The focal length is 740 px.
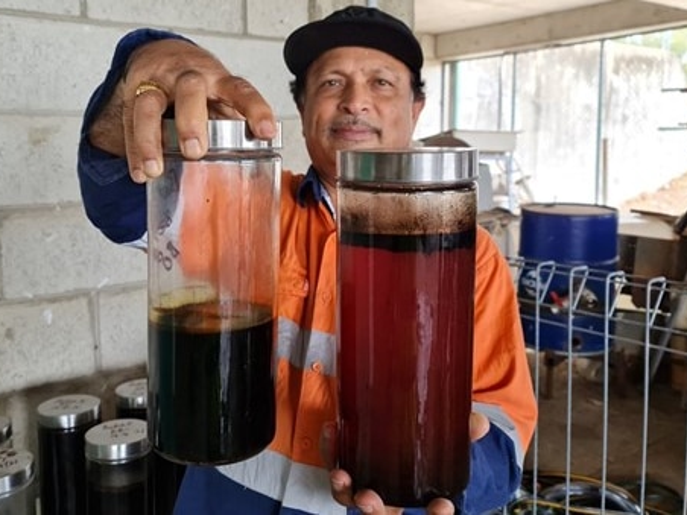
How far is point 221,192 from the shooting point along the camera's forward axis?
24.9 inches

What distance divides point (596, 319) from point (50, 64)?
188 cm

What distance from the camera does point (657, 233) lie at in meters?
3.05

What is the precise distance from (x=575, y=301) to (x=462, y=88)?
845 cm

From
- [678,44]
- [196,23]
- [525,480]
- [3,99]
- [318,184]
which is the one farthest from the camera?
[678,44]

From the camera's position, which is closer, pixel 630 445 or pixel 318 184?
pixel 318 184

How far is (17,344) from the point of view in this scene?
154cm

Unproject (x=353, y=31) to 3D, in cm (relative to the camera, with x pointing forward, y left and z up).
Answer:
(112, -1, 34)

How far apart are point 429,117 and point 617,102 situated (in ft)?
7.74

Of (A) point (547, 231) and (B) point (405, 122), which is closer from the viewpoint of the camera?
(B) point (405, 122)

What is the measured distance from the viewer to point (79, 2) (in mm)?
1561

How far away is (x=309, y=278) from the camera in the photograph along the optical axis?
3.35 ft

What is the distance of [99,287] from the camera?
1.66 m

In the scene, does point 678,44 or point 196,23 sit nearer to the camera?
point 196,23

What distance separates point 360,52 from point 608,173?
835 cm

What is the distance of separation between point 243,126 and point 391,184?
130 mm

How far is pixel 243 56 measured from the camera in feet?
6.01

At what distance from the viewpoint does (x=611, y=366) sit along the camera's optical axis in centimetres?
310

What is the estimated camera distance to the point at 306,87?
122cm

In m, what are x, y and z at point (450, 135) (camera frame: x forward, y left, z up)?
(4.24, -0.61, 0.69)

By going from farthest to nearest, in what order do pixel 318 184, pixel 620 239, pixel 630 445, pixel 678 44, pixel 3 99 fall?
pixel 678 44 > pixel 620 239 > pixel 630 445 > pixel 3 99 > pixel 318 184

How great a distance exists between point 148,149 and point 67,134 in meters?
1.09

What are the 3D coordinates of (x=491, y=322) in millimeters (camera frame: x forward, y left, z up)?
(998, -198, -87)
